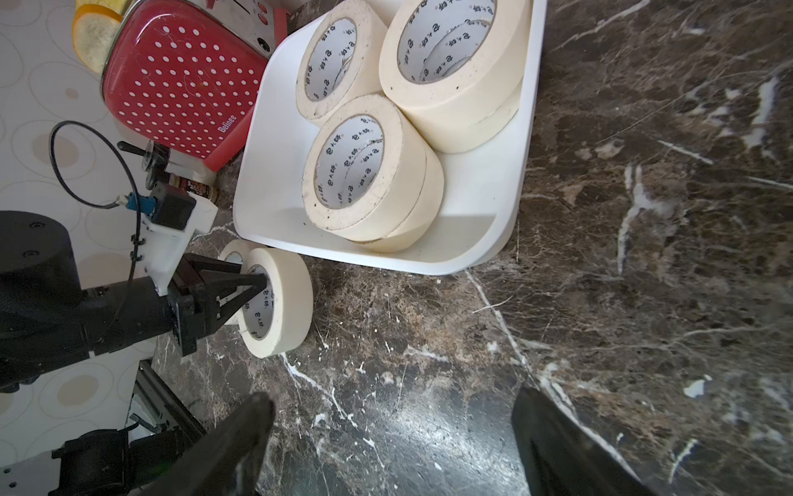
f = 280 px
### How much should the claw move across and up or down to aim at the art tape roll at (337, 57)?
left by 6.9 centimeters, up by 12.6 centimeters

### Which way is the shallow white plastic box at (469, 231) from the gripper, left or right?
right

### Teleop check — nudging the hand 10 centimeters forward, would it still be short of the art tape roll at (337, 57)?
yes

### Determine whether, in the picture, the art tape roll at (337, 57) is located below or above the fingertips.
above

